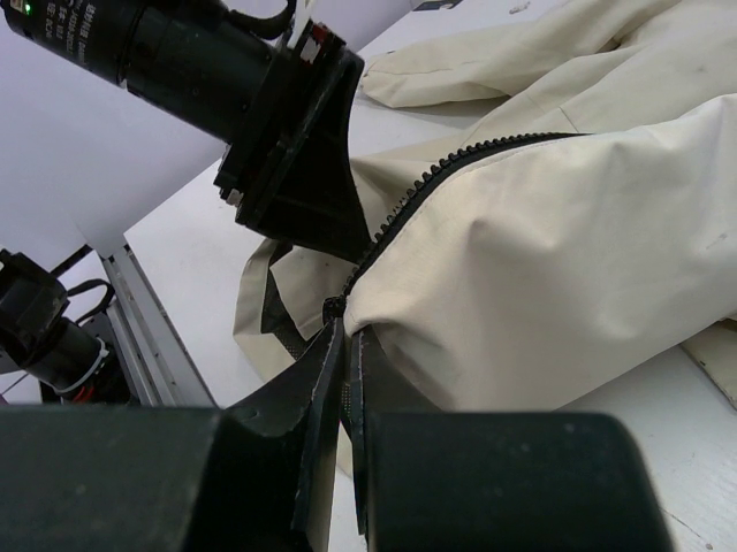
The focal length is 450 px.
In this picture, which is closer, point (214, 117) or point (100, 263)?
point (214, 117)

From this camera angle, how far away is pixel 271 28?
0.680 feet

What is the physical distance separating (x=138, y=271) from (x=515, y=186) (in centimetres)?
60.4

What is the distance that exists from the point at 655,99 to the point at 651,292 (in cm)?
17.1

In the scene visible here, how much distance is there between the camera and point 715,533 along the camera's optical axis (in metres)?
0.198

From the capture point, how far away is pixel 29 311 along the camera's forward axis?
1.305 ft

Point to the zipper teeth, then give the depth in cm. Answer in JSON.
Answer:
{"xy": [445, 165], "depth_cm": 14.2}

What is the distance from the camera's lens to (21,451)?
0.032m

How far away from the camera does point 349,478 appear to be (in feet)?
0.174

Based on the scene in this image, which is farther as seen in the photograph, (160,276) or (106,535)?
(160,276)

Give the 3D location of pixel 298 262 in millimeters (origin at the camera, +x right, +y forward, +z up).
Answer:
(-55, 356, 16)

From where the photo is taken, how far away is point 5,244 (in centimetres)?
66.1

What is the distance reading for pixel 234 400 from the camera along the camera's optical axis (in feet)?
1.227

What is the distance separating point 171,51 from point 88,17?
0.034 meters

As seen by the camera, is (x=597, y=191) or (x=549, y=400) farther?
(x=549, y=400)

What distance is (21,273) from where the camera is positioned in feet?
1.309

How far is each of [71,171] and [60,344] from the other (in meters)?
0.356

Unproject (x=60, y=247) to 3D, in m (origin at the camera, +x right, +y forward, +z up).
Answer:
(-0.486, 0.703, 0.055)
